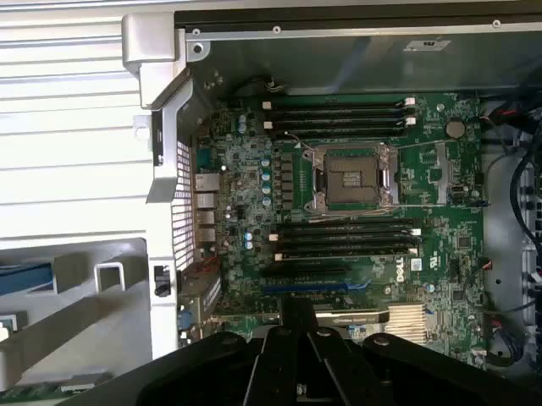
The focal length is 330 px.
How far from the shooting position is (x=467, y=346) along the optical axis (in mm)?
363

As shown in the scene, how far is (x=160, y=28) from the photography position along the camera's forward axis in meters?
0.206

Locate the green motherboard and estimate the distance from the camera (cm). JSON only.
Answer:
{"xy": [355, 212], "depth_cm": 35.6}

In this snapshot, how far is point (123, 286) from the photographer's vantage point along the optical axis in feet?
1.105

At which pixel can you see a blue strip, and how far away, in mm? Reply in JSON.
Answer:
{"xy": [24, 277], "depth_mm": 306}

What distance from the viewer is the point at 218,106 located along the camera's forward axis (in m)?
0.356

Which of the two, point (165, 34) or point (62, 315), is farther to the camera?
point (62, 315)

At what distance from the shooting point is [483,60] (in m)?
0.270

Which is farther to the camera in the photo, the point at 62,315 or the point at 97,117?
the point at 97,117

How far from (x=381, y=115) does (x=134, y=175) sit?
28.0 cm

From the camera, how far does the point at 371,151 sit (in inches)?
14.05

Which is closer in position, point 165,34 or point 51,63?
point 165,34

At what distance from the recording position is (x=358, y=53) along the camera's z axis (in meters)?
0.248

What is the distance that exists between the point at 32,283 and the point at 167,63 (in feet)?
0.838

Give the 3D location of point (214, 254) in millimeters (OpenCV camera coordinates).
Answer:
(-59, 50, 353)

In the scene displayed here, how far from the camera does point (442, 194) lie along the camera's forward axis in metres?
0.359

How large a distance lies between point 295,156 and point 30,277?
28.6cm

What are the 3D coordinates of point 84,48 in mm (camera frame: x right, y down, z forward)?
(-211, -179, 373)

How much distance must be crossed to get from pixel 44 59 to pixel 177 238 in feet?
1.019
